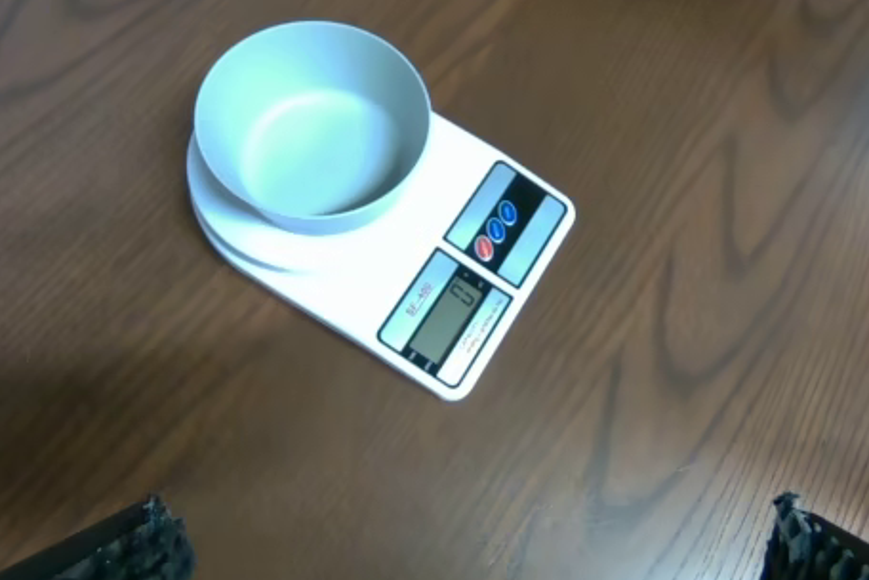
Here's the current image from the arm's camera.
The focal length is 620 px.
What's the forward offset of the round red button from the fingertips along the tool axis?
A) 11.4 inches B) 4.4 inches C) 7.1 inches D) 18.3 inches
-> A
